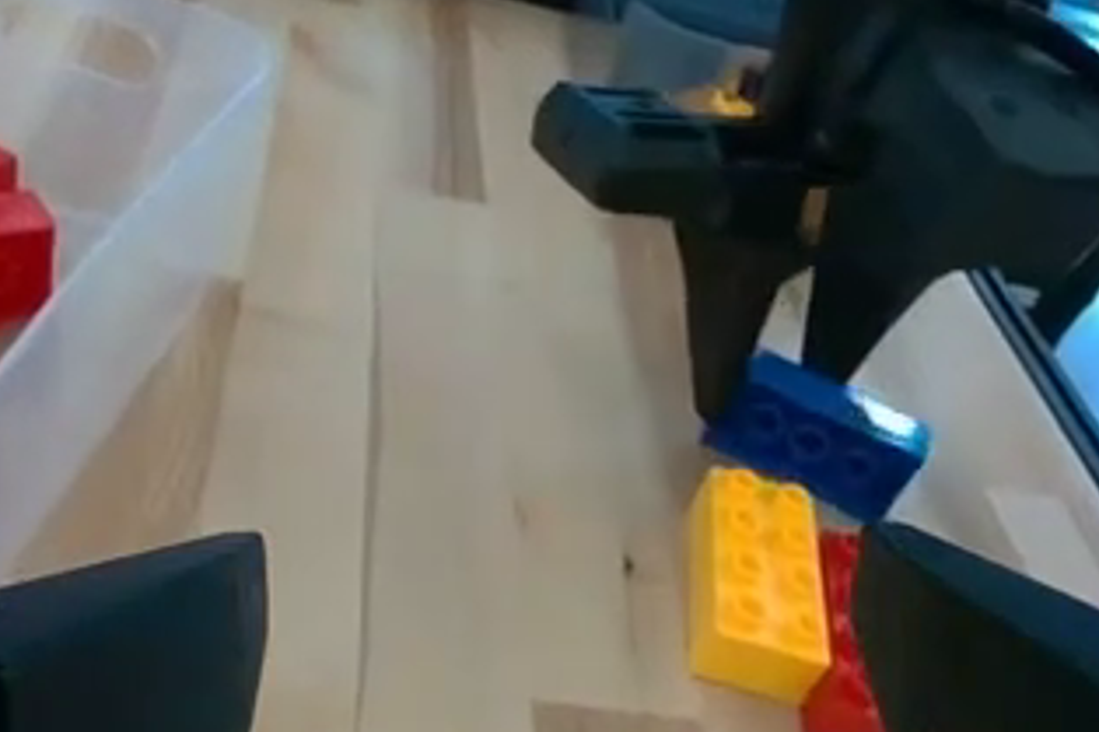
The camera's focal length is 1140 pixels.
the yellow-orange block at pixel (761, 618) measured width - 4 cm.
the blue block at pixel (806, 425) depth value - 36 cm.
